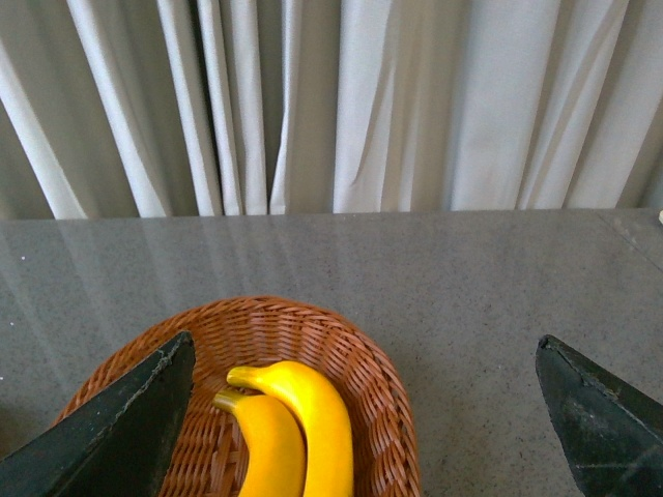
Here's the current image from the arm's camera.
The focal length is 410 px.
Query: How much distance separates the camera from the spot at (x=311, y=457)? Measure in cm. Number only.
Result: 26.9
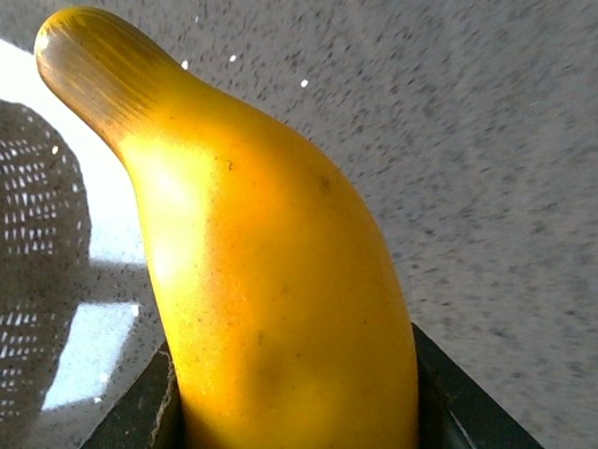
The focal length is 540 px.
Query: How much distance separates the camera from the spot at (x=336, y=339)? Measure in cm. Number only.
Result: 7.2
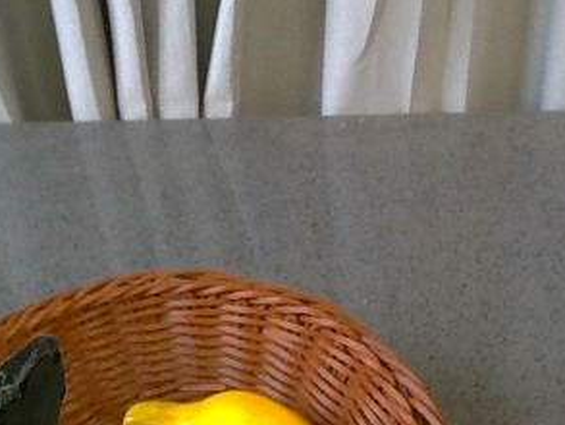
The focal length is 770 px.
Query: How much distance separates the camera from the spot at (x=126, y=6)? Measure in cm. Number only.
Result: 59.3
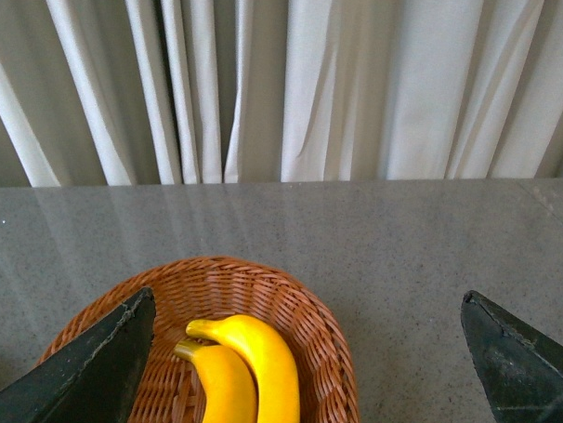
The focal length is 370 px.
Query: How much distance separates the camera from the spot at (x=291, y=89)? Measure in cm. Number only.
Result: 55.2
